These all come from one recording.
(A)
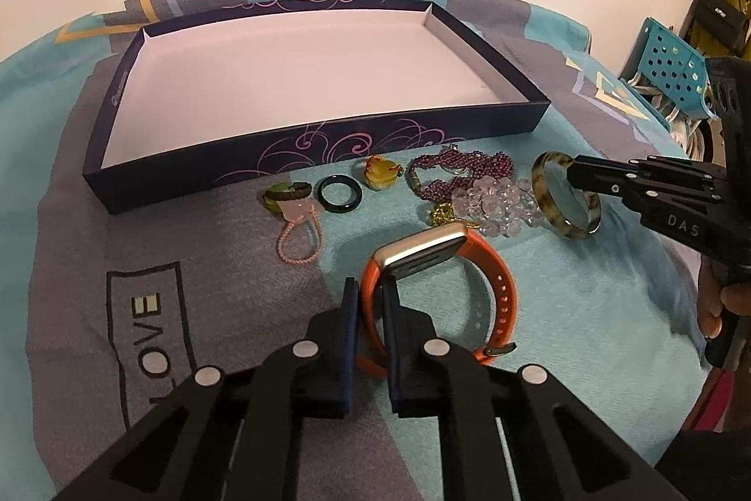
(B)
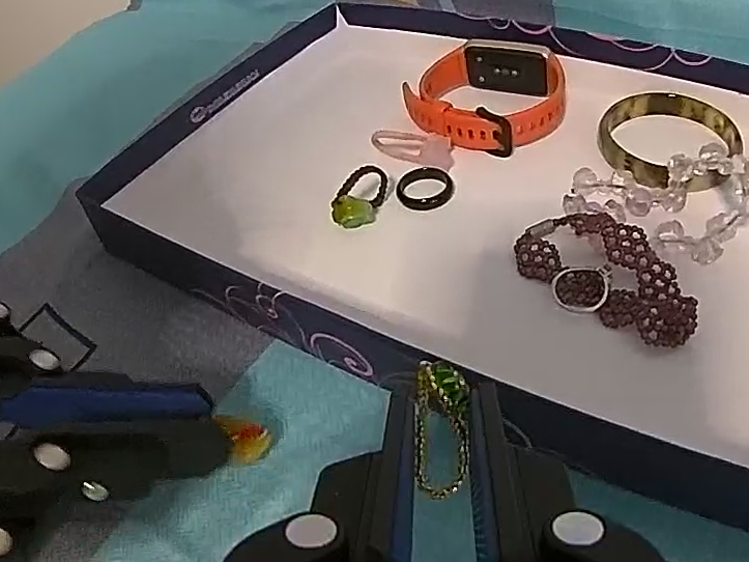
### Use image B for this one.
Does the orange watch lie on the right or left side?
right

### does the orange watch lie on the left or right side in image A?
right

